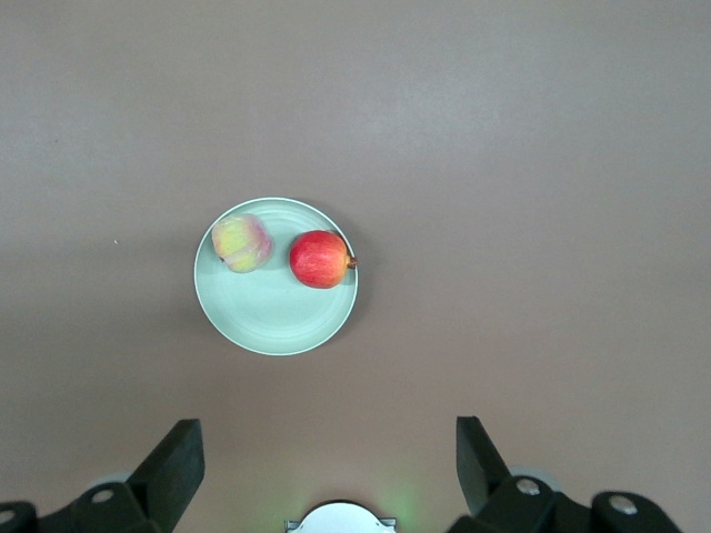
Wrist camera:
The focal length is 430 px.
Distance and direction, both horizontal and vertical, from the gripper's aim to the red-orange round fruit? Use millimeters. A rough figure will do.
35 millimetres to the left / 28 millimetres up
Along the approach direction, how far is the red-orange round fruit past the fingertips? Use millimeters. A rough figure will do.
387 millimetres
